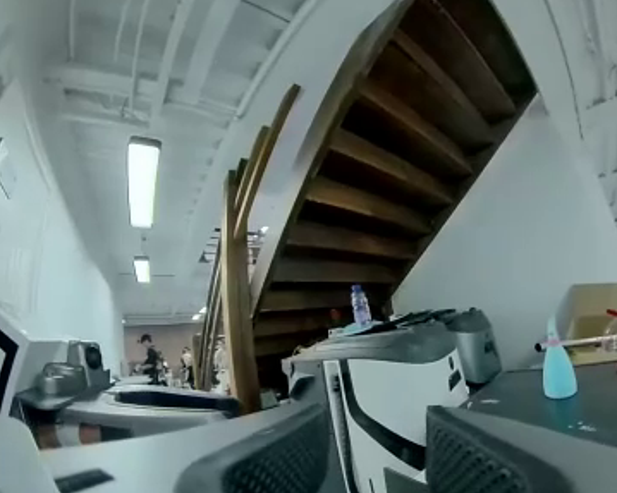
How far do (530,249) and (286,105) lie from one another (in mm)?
1825

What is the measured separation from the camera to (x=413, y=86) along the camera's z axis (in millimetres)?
1193

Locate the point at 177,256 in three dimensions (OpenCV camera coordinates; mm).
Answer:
(-1984, 126, 3943)

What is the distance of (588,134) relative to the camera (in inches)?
56.30

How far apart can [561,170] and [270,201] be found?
228.6 cm

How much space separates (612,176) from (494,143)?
2.839 m

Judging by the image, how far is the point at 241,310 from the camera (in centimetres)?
172.1

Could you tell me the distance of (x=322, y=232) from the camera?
5.383 ft

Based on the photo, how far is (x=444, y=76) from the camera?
1201 mm

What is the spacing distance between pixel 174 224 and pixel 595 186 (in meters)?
4.122

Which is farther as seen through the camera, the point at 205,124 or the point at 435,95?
the point at 205,124

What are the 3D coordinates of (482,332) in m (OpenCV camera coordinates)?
(1.000, 0.503, 1.228)

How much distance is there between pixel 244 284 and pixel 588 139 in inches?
130.76

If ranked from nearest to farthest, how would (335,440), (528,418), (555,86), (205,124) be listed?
(528,418), (335,440), (555,86), (205,124)

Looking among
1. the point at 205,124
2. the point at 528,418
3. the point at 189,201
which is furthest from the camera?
the point at 189,201

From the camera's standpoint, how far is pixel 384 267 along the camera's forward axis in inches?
85.83

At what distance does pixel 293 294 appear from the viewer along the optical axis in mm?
1903

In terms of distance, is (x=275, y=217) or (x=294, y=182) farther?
(x=275, y=217)

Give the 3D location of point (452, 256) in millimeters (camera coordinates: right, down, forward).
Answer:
(1132, 65, 1829)

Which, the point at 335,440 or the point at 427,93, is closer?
the point at 335,440

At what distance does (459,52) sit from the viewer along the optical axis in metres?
1.082

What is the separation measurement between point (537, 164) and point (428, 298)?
1.378 meters

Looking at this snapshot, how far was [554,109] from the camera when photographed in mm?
1236
